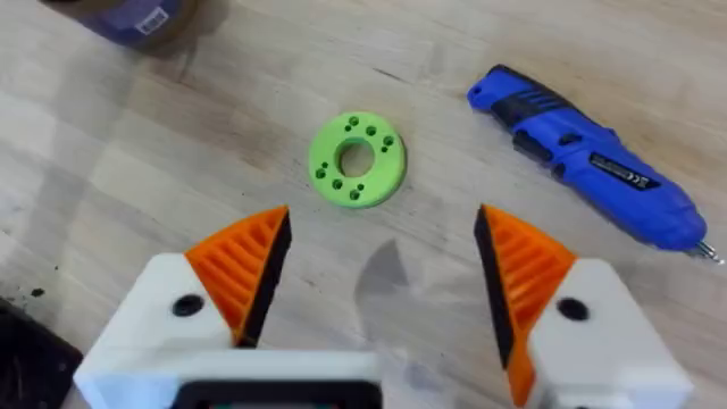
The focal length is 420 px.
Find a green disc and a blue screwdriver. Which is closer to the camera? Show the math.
Green disc: pixel (357, 159), depth ≈ 39.4 cm
Blue screwdriver: pixel (585, 153), depth ≈ 31.7 cm
Compare the depths: 31.7 < 39.4
Answer: blue screwdriver
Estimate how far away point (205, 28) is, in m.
0.46
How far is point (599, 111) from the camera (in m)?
0.36
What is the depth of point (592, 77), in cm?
36.6
